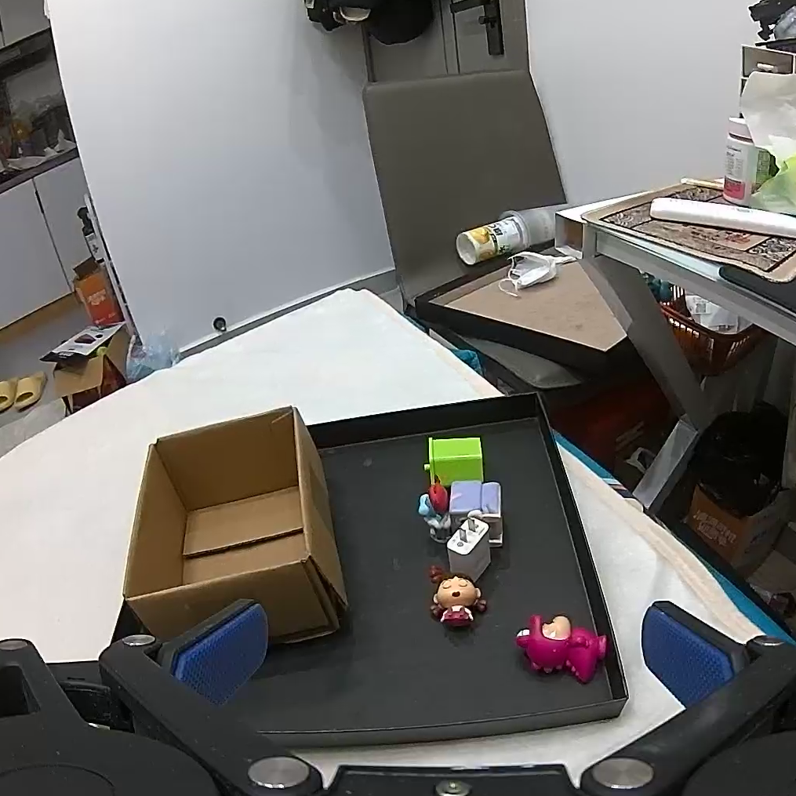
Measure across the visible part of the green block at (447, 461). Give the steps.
Physical size ~ 4.6 cm
Edges: (427, 462), (481, 461)
Size in pixels = sqrt((481 - 427)**2 + (462 - 461)**2) = 54 px
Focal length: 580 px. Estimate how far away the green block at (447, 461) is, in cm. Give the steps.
Depth = focal length * physical size / size in pixels = 580 * 4.6 / 54 = 49.4 cm
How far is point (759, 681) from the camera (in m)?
0.073
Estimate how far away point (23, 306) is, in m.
2.122
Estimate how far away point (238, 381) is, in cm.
73.1
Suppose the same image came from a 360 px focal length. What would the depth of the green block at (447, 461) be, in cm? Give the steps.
Depth = focal length * physical size / size in pixels = 360 * 4.6 / 54 = 30.7 cm
